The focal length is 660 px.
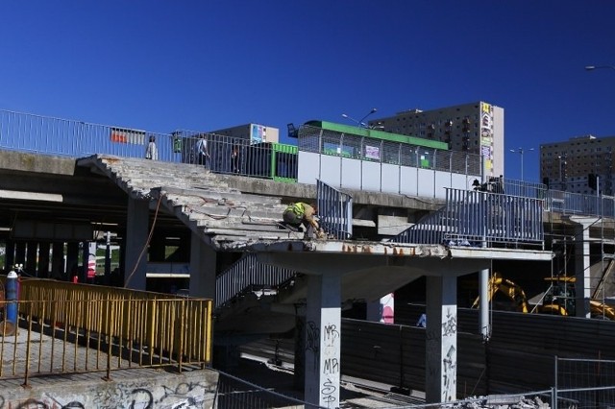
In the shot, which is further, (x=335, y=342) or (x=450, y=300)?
(x=450, y=300)

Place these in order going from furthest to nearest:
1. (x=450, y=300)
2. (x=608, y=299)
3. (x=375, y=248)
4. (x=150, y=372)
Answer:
(x=608, y=299) > (x=450, y=300) > (x=375, y=248) > (x=150, y=372)

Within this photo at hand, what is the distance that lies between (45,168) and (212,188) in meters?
4.92

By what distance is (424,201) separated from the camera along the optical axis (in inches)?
1051

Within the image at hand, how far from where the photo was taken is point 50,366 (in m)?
10.4

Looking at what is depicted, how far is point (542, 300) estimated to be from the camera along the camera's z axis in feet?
108

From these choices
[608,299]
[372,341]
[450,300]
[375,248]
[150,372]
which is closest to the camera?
[150,372]

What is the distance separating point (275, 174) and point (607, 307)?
17401mm

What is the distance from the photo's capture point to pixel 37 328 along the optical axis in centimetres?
1492

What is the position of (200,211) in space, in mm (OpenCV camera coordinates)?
(-2685, 181, 16531)

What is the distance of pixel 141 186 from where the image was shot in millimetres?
18656

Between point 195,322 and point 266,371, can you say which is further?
point 266,371

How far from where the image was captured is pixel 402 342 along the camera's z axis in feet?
59.8

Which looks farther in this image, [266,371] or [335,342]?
[266,371]

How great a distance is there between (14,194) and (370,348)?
38.1ft

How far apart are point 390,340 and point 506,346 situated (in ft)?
10.7

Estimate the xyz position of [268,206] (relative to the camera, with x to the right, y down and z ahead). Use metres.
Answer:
(-1.12, 0.07, 19.03)

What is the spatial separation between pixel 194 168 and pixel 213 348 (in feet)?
19.7

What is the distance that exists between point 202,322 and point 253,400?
520cm

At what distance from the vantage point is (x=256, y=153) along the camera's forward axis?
2331cm

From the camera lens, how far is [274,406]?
611 inches

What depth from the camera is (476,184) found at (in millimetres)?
18922

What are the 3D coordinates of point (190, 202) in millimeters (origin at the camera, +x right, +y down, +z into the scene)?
(-3072, -63, 17359)
